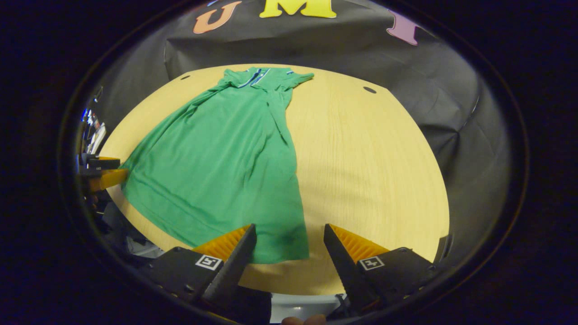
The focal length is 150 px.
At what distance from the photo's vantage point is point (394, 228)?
14.7 centimetres

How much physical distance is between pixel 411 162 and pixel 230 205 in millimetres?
331

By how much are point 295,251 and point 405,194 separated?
0.198 metres

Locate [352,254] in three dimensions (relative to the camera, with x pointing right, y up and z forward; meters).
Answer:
(0.047, -0.076, 0.082)

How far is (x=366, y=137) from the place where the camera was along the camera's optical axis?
24.1 centimetres

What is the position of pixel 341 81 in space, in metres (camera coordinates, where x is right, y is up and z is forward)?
(0.186, 0.352, 0.413)

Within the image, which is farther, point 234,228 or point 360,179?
point 360,179

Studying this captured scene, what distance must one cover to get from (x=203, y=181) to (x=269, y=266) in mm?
143

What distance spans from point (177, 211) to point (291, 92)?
0.347m

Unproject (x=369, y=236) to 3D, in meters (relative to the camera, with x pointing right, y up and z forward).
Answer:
(0.100, -0.101, 0.142)

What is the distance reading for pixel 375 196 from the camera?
0.574 ft

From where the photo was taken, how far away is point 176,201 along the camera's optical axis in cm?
14.1

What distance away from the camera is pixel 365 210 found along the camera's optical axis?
0.163 m

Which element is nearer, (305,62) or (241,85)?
(241,85)

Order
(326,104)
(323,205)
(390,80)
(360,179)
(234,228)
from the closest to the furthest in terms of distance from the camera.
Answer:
(234,228) → (323,205) → (360,179) → (326,104) → (390,80)

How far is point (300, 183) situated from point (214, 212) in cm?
11.4

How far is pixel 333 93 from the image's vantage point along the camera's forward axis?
1.101ft

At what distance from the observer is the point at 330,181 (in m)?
0.184

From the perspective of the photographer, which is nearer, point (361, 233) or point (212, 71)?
point (361, 233)

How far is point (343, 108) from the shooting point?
0.291 meters

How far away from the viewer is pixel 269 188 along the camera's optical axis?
171 millimetres

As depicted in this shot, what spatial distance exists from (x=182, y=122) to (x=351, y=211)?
335mm

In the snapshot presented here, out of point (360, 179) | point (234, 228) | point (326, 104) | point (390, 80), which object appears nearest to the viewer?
point (234, 228)
